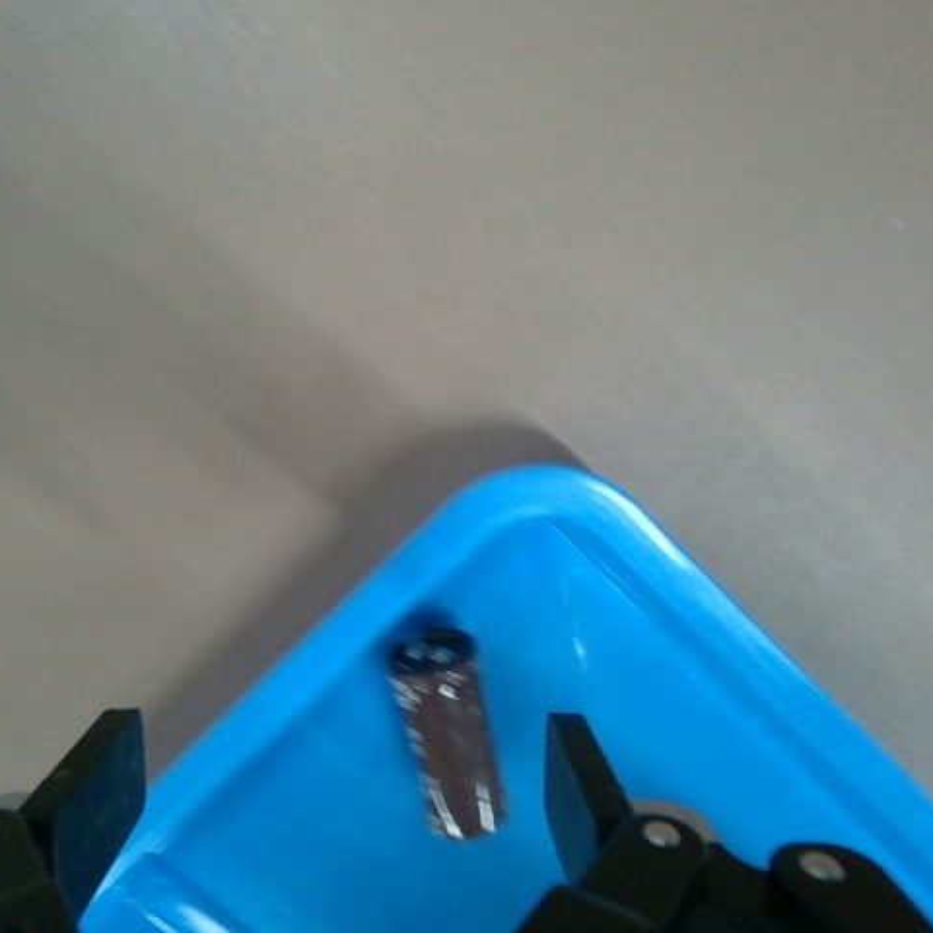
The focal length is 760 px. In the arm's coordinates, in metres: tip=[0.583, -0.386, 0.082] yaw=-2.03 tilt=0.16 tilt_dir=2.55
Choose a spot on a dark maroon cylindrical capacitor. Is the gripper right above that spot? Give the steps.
Dark maroon cylindrical capacitor: at (434, 675)
Going straight down, the gripper lands at: (358, 645)
Error right in the picture ≈ 0.022 m
Error up in the picture ≈ -0.014 m
Picture right, in the arm's axes = (cos(yaw), sin(yaw)) = (cos(-2.03), sin(-2.03)) = (-0.443, -0.896)
Picture up, in the arm's axes = (-sin(yaw), cos(yaw)) = (0.896, -0.443)
Move = error right × picture right + error up × picture up = 0.022 × (-0.443, -0.896) + (-0.014) × (0.896, -0.443) = (-0.022, -0.014) m
Goal = tip + move = (0.583, -0.386) + (-0.022, -0.014) = (0.561, -0.400) m
Length of the move = √((-0.022)² + (-0.014)²) = 0.026 m
Lined up (within 0.02 m)? 0.026 ≥ 0.02, so no
